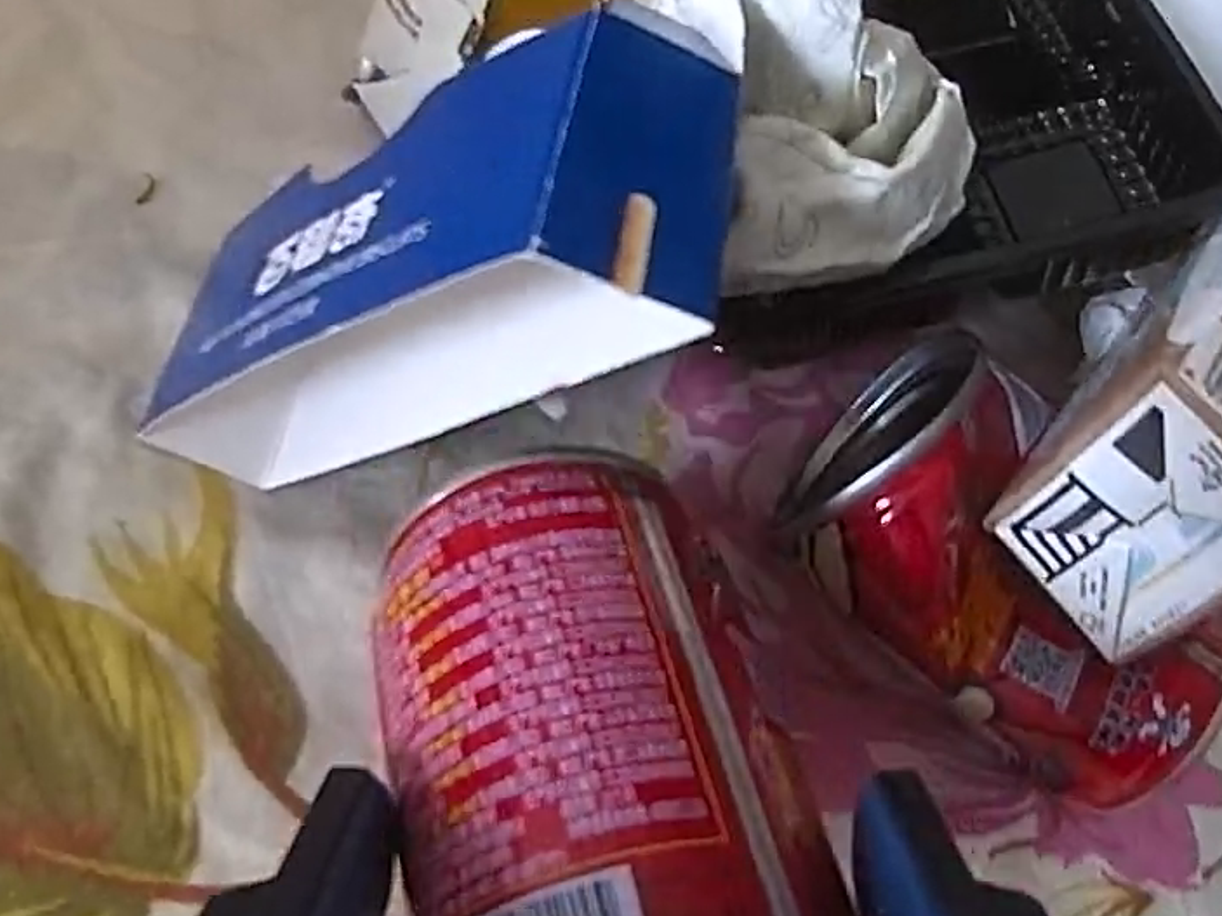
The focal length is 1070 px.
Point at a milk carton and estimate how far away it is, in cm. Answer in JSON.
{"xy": [1188, 463], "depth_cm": 13.6}
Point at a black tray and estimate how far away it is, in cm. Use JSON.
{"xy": [1066, 129], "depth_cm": 20.6}
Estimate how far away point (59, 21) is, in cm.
19.1
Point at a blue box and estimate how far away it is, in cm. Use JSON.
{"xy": [458, 270], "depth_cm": 11.5}
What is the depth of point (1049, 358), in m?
0.250
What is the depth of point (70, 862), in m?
0.135
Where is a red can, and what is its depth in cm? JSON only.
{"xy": [614, 807], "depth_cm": 10.3}
